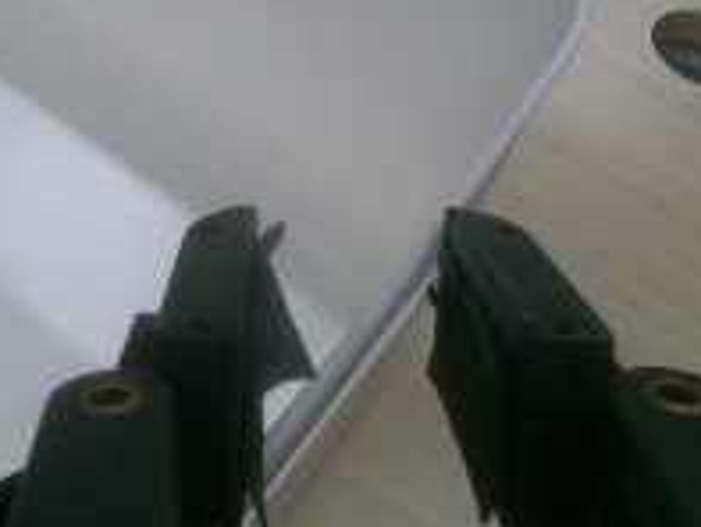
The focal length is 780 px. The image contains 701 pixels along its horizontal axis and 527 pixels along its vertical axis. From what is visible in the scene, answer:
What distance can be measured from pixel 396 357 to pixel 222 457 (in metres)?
0.19

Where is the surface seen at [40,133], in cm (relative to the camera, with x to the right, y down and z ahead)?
(-11.8, -4.9, 28.2)

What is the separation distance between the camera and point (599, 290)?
28.6 cm

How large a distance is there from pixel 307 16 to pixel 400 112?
0.131 feet

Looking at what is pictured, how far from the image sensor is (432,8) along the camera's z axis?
7.99 inches

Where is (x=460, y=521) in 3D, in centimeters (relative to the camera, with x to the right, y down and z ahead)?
(3.2, 7.6, 23.8)

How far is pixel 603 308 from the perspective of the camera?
0.927ft

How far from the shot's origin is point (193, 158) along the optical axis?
0.905ft

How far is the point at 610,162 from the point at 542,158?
0.03m

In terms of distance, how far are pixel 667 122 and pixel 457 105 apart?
158 millimetres

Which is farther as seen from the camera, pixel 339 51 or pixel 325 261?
pixel 325 261

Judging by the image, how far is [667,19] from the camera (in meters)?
0.37

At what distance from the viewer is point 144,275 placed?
0.853ft

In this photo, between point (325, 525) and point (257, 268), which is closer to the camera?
point (257, 268)

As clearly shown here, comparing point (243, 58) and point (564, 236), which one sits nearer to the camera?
point (243, 58)

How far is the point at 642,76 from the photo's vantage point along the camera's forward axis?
344 mm

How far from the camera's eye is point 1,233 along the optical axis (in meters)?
0.26

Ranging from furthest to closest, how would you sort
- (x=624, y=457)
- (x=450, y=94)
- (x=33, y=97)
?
(x=33, y=97) → (x=450, y=94) → (x=624, y=457)

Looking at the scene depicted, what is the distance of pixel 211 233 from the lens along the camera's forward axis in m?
0.09

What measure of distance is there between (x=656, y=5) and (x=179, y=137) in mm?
237

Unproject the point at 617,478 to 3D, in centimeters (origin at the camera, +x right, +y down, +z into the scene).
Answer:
(2.2, 1.8, 6.9)

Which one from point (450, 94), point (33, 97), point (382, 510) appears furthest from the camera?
point (33, 97)

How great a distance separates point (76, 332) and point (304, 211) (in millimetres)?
86
